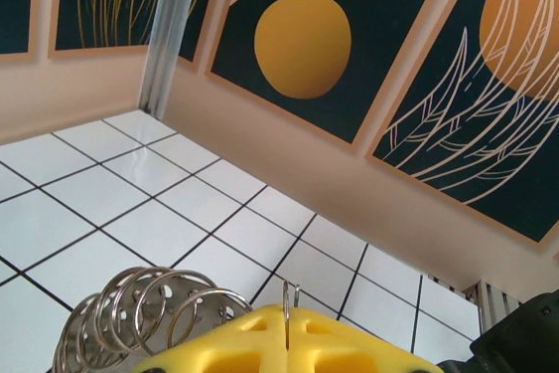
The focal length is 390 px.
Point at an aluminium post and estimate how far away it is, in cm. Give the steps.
Pixel: (172, 23)
Endpoints: (153, 24), (183, 32)
Size in pixels = √((183 − 153)² + (32 − 24)²) = 31 px
Actual size ≈ 5.6 cm
Distance from the camera = focal length × actual size / size in pixels = 390 × 5.6 / 31 = 70.5 cm
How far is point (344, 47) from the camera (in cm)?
65.9
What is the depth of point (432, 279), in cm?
69.3
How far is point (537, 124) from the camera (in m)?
0.59
